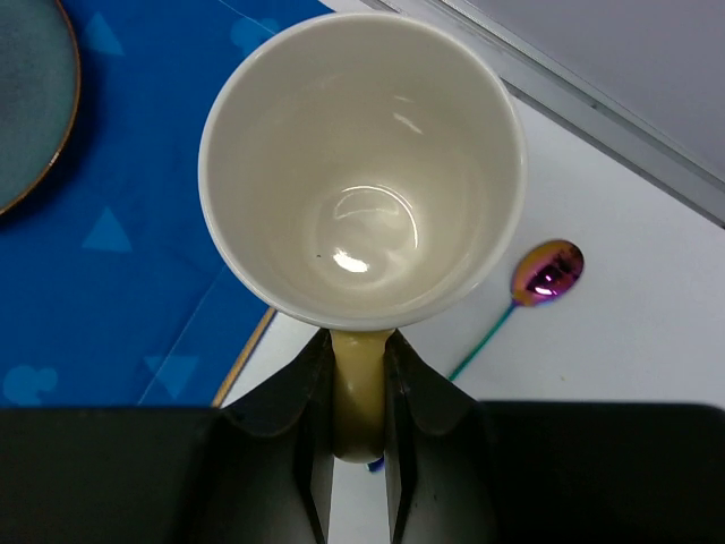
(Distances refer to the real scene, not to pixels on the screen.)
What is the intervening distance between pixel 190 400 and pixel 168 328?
0.051 metres

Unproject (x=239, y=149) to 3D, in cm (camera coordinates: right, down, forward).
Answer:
(-3.1, -3.1, 11.5)

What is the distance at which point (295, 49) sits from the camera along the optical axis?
110 mm

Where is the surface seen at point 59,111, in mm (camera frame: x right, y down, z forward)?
(-198, -105, 292)

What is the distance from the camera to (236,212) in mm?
115

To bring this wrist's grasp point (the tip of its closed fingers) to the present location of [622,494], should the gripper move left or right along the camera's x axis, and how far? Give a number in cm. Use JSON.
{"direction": "right", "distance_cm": 1.7}

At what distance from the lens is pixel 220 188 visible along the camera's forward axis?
110mm

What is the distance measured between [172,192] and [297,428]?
28.4 centimetres

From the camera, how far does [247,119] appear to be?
114 millimetres

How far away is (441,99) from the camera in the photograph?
12.0 cm

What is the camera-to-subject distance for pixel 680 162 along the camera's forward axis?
0.344 metres

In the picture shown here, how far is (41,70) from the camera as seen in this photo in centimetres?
30.1

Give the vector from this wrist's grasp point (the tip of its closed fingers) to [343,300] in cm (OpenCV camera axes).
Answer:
(-0.5, -1.1, -1.2)

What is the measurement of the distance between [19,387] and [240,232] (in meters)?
0.275

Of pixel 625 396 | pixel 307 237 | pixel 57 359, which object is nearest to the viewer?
pixel 307 237

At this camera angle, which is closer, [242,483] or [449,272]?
[242,483]

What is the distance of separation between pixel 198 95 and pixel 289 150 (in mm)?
227

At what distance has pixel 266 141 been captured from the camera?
0.122 m

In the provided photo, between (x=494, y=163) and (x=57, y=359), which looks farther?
(x=57, y=359)

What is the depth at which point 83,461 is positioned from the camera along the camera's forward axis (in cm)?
3.1

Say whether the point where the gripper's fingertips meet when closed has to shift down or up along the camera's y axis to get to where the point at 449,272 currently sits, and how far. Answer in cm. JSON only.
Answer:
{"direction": "up", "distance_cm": 2.0}

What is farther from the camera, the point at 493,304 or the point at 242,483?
the point at 493,304

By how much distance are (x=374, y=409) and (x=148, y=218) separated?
0.250m

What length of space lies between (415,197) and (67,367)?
0.273 meters

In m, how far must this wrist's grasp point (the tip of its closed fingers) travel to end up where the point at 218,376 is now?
0.186

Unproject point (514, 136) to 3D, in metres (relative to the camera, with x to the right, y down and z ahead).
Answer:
(0.037, -0.032, 0.106)

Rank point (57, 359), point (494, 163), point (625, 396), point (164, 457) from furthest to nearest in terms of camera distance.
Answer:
point (625, 396)
point (57, 359)
point (494, 163)
point (164, 457)
